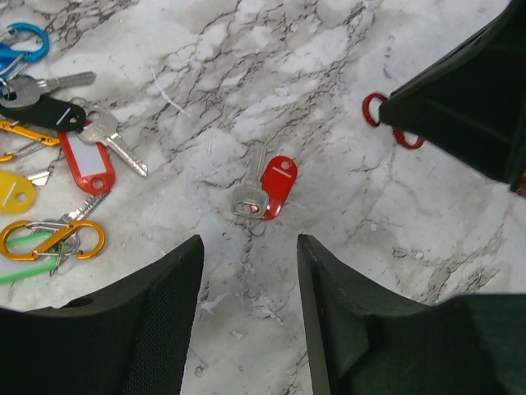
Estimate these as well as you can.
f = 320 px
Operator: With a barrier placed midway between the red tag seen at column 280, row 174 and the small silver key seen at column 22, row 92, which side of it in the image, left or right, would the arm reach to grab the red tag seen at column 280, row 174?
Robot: right
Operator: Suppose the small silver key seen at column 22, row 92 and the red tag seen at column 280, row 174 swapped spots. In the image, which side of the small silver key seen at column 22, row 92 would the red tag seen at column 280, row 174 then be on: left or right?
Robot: left
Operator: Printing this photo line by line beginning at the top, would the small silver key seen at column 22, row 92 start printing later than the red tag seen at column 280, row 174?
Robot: no
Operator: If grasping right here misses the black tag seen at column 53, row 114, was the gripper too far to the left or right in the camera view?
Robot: right
